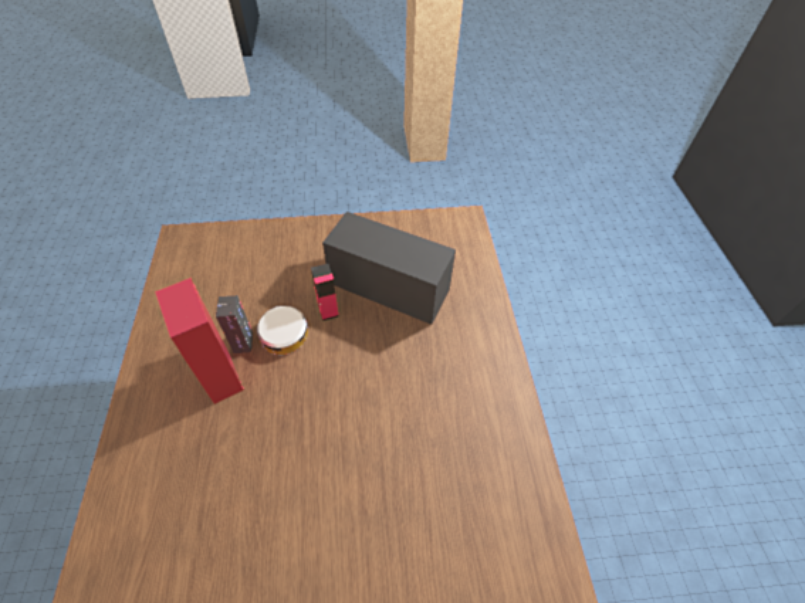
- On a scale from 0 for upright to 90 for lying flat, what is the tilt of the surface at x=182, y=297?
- about 90°
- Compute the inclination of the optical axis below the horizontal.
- about 55°
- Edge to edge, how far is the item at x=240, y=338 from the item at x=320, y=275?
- about 12.5 centimeters
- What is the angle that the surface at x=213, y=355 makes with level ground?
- about 90°
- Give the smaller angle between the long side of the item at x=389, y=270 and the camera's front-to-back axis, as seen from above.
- about 66°
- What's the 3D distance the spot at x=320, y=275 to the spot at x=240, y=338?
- about 17.0 centimeters
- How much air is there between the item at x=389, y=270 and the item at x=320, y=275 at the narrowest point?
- about 3.4 centimeters
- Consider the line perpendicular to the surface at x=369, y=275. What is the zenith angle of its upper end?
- about 90°
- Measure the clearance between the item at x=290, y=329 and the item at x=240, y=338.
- about 1.4 centimeters
